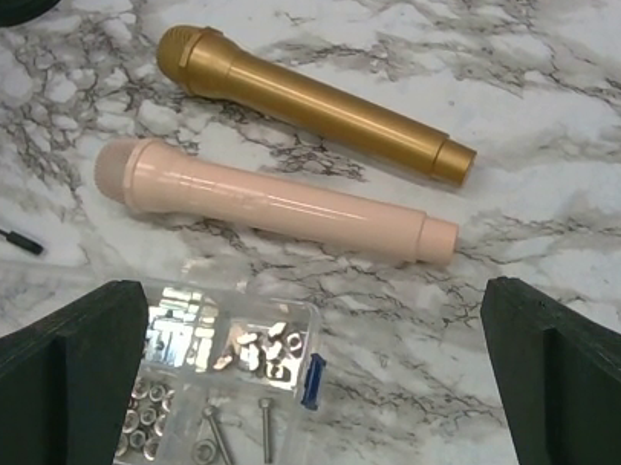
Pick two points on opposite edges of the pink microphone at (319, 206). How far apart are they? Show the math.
Real span ≈ 23.1 cm
Endpoints: (95, 166), (458, 232)
Apparent span = √((458 − 95)² + (232 − 166)²) = 369 px
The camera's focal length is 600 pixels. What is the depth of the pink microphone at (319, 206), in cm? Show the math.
Depth = focal length × real span / apparent span = 600 × 23.1 / 369 = 37.6 cm
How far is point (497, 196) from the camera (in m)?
0.38
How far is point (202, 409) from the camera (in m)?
0.34
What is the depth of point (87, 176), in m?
0.43
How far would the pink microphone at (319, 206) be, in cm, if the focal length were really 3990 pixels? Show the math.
Depth = focal length × real span / apparent span = 3990 × 23.1 / 369 = 249.8 cm
